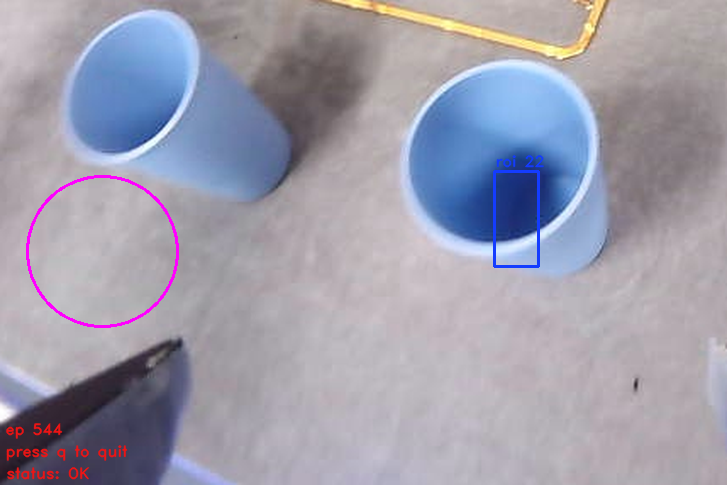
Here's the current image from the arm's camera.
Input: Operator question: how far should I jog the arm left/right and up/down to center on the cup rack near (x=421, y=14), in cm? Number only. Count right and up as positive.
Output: [-2.8, +1.6]
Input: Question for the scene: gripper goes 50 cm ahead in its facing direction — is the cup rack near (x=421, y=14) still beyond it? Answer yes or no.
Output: no
